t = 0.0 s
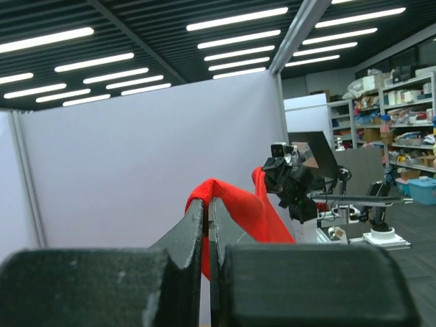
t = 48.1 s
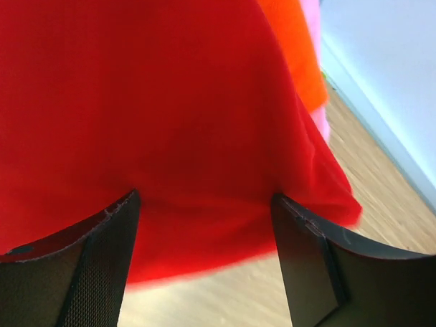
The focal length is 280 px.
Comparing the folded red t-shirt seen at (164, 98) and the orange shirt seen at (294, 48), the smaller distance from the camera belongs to the folded red t-shirt.
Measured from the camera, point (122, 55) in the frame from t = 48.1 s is 13 cm away.
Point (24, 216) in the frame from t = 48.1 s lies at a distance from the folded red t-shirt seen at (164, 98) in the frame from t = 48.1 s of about 9 cm.
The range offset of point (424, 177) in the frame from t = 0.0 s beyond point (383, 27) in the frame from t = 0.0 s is 52 cm.
